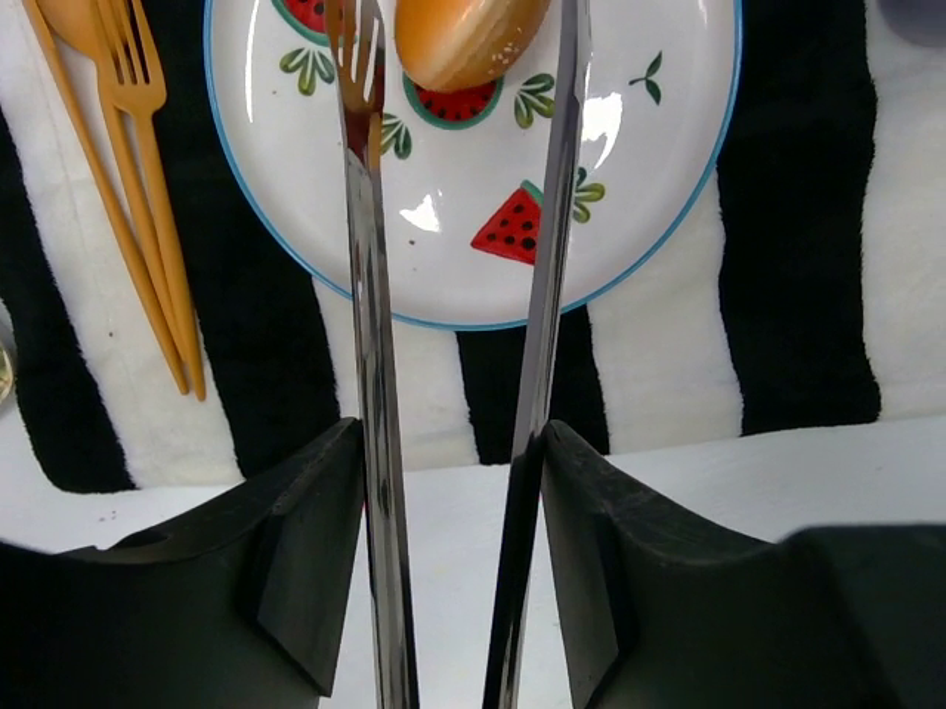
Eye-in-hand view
**Which side of the image is free of the white plate @ (655, 129), right or left?**
left

**If this photo were rotated 90 degrees counterclockwise, would the white plate @ (655, 129) end up nearer the bottom or top?**
top

